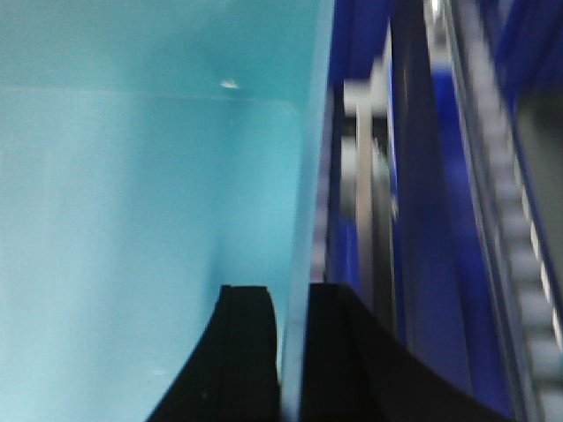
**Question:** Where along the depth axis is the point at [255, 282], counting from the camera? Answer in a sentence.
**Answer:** The camera sees the point at [255, 282] at a depth of 21 centimetres.

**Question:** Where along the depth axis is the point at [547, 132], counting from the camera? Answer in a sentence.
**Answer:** The camera sees the point at [547, 132] at a depth of 43 centimetres.

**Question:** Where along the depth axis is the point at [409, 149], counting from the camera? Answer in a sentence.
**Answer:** The camera sees the point at [409, 149] at a depth of 37 centimetres.

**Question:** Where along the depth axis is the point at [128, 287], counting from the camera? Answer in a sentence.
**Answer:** The camera sees the point at [128, 287] at a depth of 20 centimetres.

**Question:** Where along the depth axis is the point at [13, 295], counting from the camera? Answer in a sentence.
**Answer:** The camera sees the point at [13, 295] at a depth of 20 centimetres.

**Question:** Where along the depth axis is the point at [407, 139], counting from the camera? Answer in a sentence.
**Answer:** The camera sees the point at [407, 139] at a depth of 37 centimetres.

